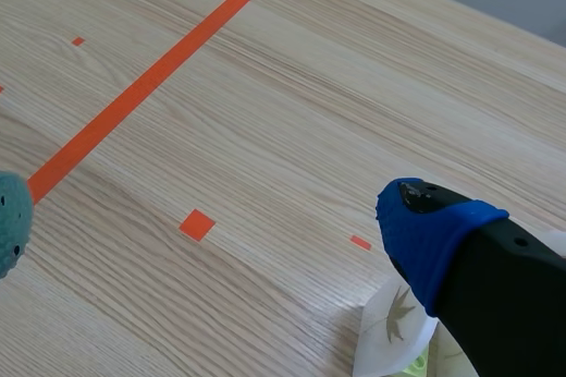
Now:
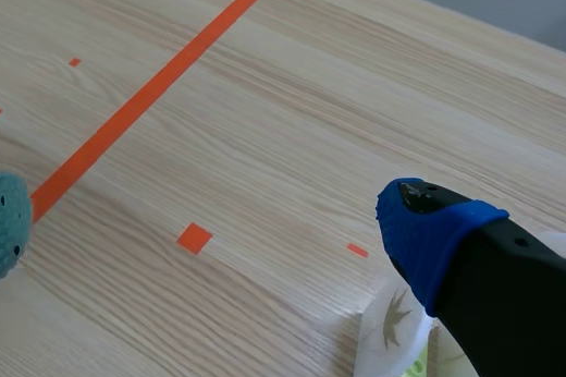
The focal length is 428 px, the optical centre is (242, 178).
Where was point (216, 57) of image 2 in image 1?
[222, 42]
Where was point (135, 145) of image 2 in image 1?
[139, 129]
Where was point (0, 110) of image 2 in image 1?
[2, 88]
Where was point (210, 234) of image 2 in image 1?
[213, 222]
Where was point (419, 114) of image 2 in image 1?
[427, 108]
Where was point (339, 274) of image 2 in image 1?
[341, 265]
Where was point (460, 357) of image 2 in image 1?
[459, 355]
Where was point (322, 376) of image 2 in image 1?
[322, 367]
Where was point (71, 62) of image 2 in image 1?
[74, 41]
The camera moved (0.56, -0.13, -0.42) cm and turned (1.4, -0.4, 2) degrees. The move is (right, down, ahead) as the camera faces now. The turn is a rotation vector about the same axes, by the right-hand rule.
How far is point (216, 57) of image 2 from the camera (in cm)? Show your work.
Match in image 1: (222, 42)
Lens distortion: small
Corrected for the turn = (222, 42) rotated by (-1.4, 0.4, -2) degrees = (221, 54)
Shift in x = 221 - 216 = 5 px, too small to triangulate
Depth ≈ 42.1 cm
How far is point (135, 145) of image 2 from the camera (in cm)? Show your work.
Match in image 1: (139, 129)
Lens distortion: small
Corrected for the turn = (139, 129) rotated by (-1.4, 0.4, -2) degrees = (141, 143)
Shift in x = 141 - 135 = 6 px, too small to triangulate
Depth ≈ 35.7 cm
